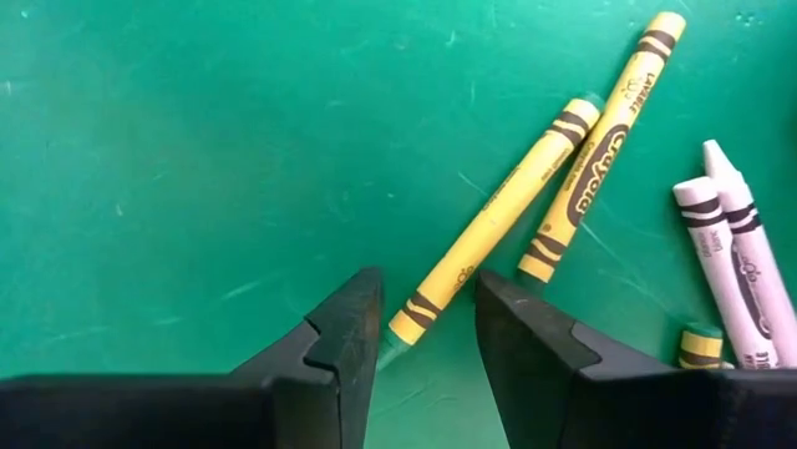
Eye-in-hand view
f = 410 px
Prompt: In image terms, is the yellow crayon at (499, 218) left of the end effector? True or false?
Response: False

